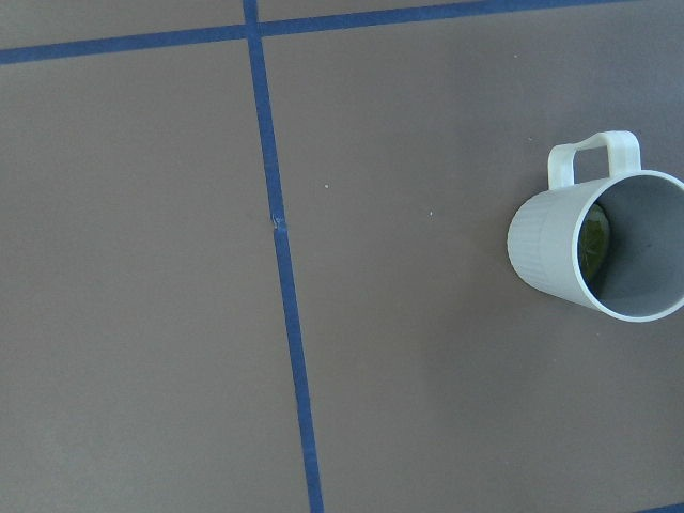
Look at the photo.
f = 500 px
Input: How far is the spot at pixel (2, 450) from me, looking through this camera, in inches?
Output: 13.6 inches.
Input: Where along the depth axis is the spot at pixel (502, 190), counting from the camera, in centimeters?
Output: 36.3 centimeters.
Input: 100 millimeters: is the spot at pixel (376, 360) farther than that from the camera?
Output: Yes.
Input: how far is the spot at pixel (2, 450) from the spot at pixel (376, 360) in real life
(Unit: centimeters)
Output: 27.0 centimeters.
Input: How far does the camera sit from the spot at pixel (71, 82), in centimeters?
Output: 33.5 centimeters.
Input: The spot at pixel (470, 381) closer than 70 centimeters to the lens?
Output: Yes.
